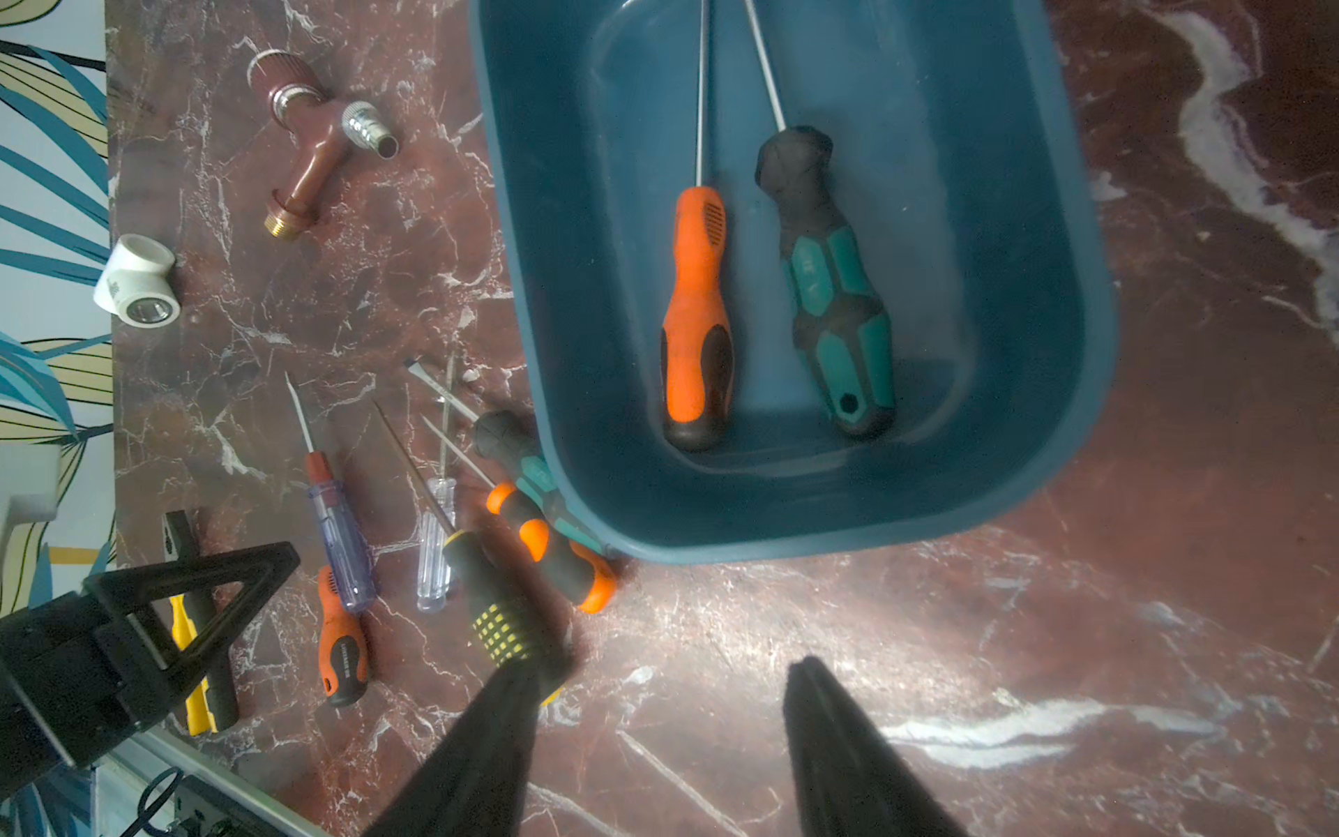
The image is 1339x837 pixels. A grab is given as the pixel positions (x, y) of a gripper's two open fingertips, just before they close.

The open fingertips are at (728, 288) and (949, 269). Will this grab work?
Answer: No

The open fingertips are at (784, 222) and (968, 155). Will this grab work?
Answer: No

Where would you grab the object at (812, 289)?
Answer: [[766, 312], [895, 256]]

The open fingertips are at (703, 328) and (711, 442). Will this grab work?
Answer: No

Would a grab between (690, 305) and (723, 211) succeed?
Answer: No

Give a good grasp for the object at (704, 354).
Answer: [[658, 325], [762, 321]]

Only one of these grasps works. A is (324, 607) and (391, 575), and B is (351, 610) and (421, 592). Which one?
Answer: A

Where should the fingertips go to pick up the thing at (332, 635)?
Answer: [[315, 578], [384, 547]]

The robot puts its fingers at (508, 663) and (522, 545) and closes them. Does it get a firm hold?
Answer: Yes

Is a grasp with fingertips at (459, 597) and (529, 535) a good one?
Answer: Yes

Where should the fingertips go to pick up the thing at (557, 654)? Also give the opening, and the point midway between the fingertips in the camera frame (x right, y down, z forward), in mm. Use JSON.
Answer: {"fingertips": [[512, 520], [512, 677]], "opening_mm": 82, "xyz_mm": [-81, 96, 259]}

